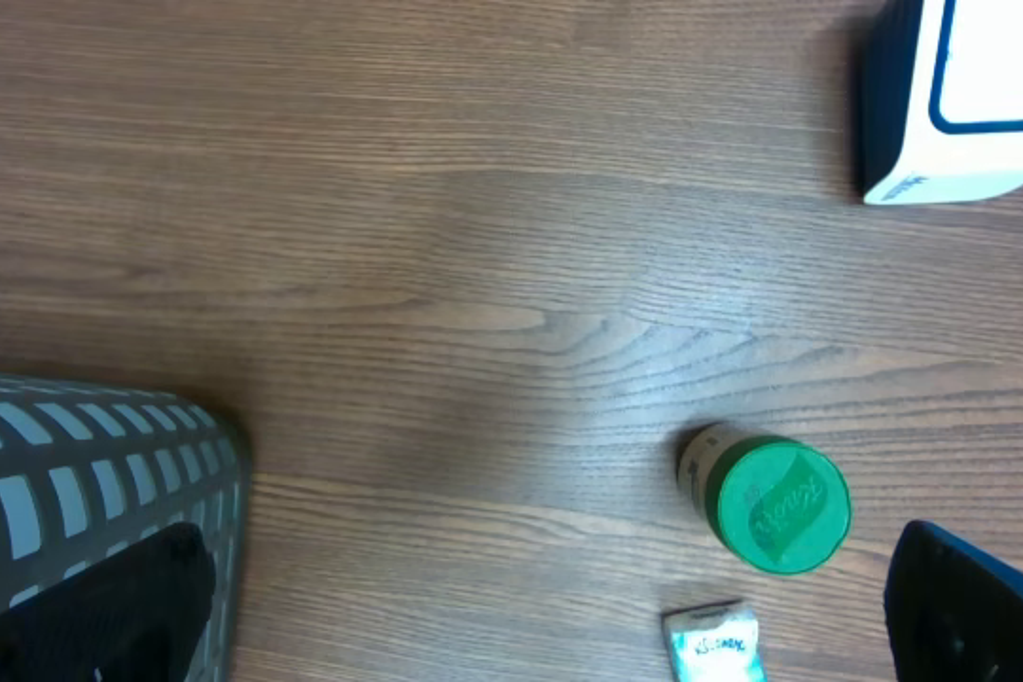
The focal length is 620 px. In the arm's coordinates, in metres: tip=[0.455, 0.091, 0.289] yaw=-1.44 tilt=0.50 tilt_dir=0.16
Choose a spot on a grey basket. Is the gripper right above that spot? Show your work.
Grey basket: pixel (57, 466)
Spot straight below the gripper: (516, 416)
Error right in the picture ≈ -0.150 m
Error up in the picture ≈ -0.004 m
Picture right, in the arm's axes = (cos(yaw), sin(yaw)) = (cos(-1.44), sin(-1.44)) = (0.130, -0.991)
Picture up, in the arm's axes = (-sin(yaw), cos(yaw)) = (0.991, 0.130)
Move = error right × picture right + error up × picture up = -0.150 × (0.130, -0.991) + (-0.004) × (0.991, 0.130) = (-0.023, 0.148) m
New position = tip + move = (0.455, 0.091) + (-0.023, 0.148) = (0.432, 0.239) m
Distance to move = √((-0.023)² + 0.148²) = 0.150 m
Lined up (within 0.02 m)? 0.150 ≥ 0.02, so no
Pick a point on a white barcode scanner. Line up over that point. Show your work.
White barcode scanner: pixel (974, 63)
Spot straight below the gripper: (516, 416)
Error right in the picture ≈ 0.232 m
Error up in the picture ≈ 0.186 m
Picture right, in the arm's axes = (cos(yaw), sin(yaw)) = (cos(-1.44), sin(-1.44)) = (0.130, -0.991)
Picture up, in the arm's axes = (-sin(yaw), cos(yaw)) = (0.991, 0.130)
Move = error right × picture right + error up × picture up = 0.232 × (0.130, -0.991) + 0.186 × (0.991, 0.130) = (0.214, -0.206) m
New position = tip + move = (0.455, 0.091) + (0.214, -0.206) = (0.669, -0.115) m
Distance to move = √(0.214² + (-0.206)²) = 0.297 m
Lined up before the move (within 0.02 m)? 0.297 ≥ 0.02, so no
